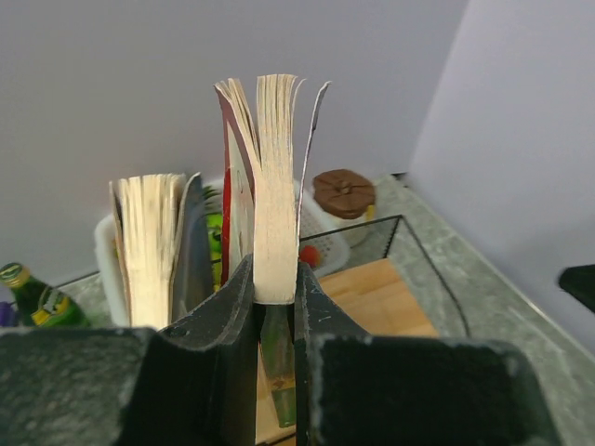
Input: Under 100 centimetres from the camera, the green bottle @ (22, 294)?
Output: yes
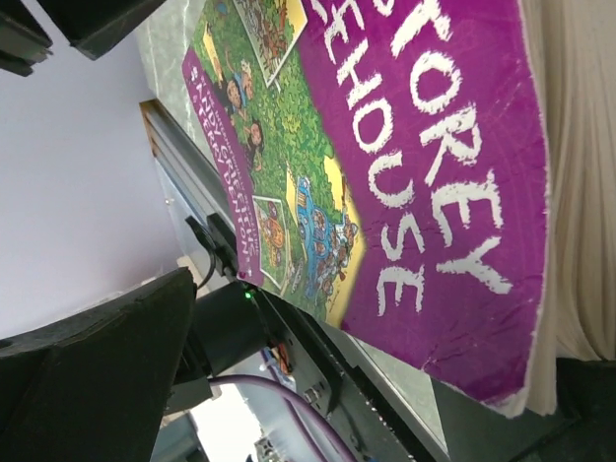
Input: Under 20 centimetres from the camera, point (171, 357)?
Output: yes
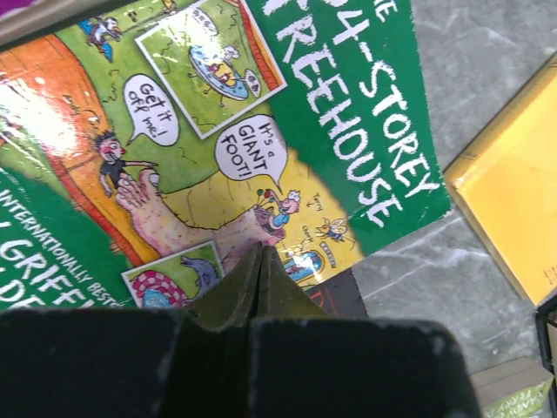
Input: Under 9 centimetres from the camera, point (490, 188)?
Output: no
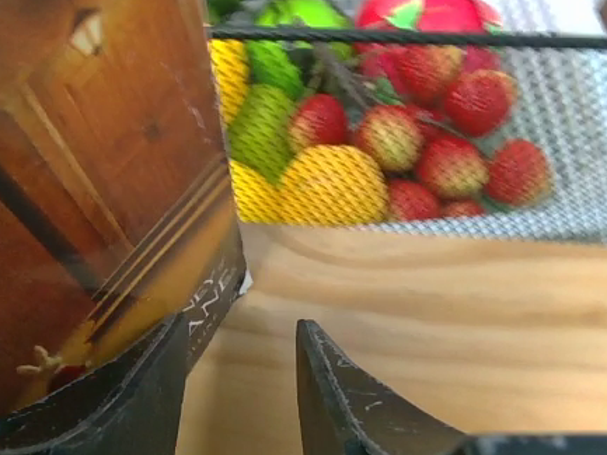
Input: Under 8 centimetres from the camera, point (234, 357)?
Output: no
